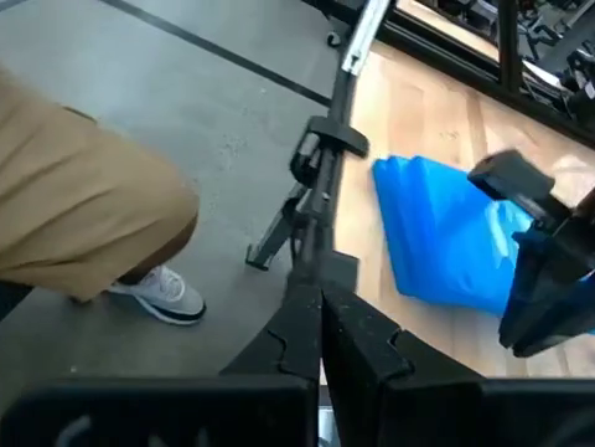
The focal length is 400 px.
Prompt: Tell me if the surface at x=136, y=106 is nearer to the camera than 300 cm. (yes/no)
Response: yes

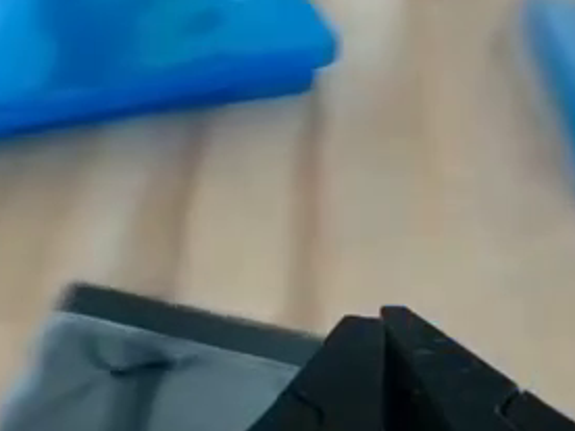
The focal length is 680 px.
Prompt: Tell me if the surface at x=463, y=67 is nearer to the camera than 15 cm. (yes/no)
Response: no

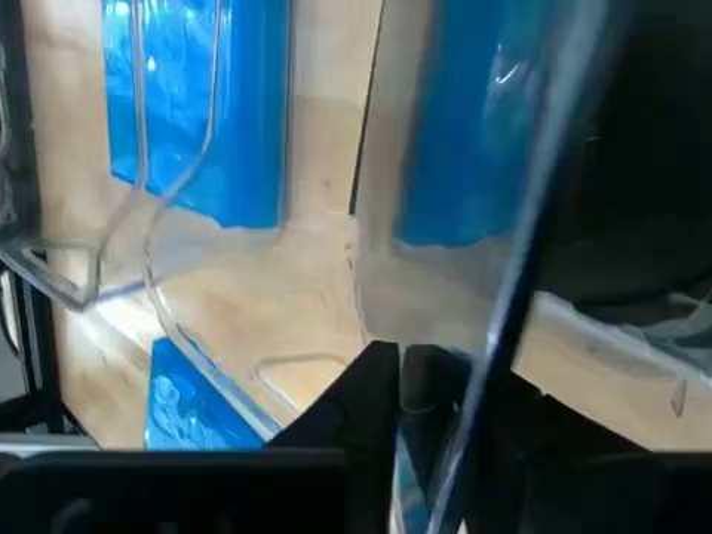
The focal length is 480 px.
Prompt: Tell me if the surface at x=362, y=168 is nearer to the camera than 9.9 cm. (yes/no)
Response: no

